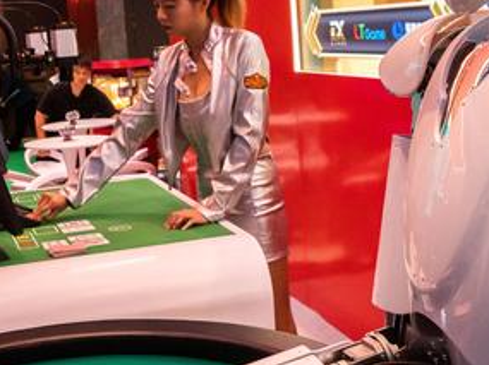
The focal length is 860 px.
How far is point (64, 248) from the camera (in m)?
2.021
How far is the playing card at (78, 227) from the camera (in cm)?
230.4
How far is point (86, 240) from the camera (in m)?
2.129
